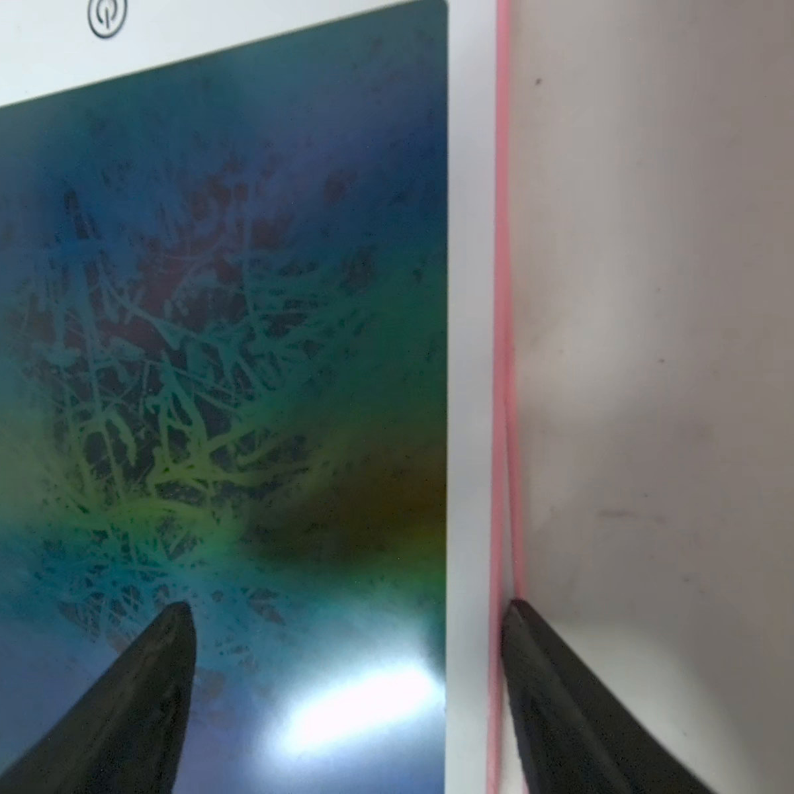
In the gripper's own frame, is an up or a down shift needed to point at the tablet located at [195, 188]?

up

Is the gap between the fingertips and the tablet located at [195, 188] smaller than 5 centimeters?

no

